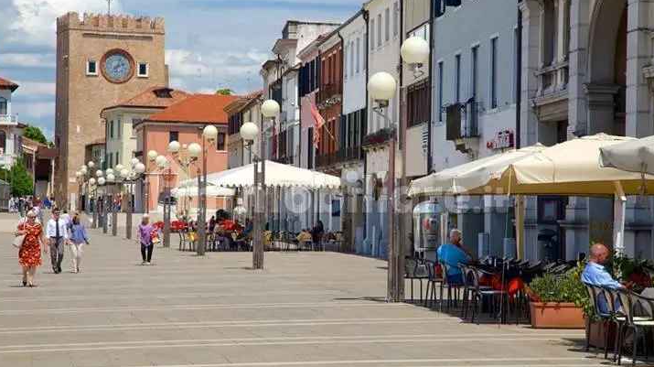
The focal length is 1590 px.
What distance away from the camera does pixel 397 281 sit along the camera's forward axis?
86.0 feet

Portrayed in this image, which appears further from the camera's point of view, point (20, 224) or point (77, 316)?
point (20, 224)

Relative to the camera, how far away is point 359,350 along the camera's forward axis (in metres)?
17.6

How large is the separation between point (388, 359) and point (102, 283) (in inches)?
678

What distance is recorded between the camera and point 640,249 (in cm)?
2966

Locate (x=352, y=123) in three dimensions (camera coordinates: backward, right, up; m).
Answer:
(-64.38, 1.03, 2.44)

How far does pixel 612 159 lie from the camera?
17098 millimetres

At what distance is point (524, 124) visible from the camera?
123 ft

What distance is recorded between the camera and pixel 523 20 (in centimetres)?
3770

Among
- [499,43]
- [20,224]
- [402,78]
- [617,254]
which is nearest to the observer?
[617,254]

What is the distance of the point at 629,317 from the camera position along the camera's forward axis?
1627 centimetres

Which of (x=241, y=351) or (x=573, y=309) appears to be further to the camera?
(x=573, y=309)

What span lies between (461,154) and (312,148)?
1250 inches

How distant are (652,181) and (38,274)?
20.1 metres

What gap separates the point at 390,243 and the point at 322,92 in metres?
46.3

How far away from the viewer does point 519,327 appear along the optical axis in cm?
2122

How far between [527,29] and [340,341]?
1971 centimetres

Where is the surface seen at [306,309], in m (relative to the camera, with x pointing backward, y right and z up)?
(-24.45, -0.31, -1.94)

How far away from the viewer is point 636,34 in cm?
2949

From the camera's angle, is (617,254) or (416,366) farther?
(617,254)

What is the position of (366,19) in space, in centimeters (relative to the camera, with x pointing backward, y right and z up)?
(-6204, 153, 638)

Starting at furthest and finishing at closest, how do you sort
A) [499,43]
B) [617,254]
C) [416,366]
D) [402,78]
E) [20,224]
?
1. [402,78]
2. [499,43]
3. [20,224]
4. [617,254]
5. [416,366]

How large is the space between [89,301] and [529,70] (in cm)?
1410
